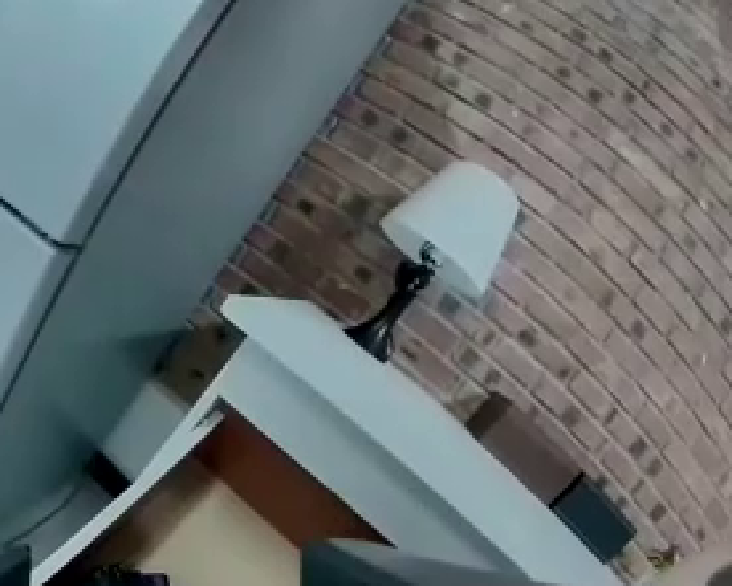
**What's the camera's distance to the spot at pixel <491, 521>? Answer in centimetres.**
33.9 cm.

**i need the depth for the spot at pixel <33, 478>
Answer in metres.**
0.522 m.

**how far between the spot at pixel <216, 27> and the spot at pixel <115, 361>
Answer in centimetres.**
54.3 cm.

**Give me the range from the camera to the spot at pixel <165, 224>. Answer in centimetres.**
48.8 cm.

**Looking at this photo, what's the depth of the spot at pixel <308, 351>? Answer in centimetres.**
36.2 cm.

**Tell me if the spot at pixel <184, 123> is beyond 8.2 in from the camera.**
Yes.

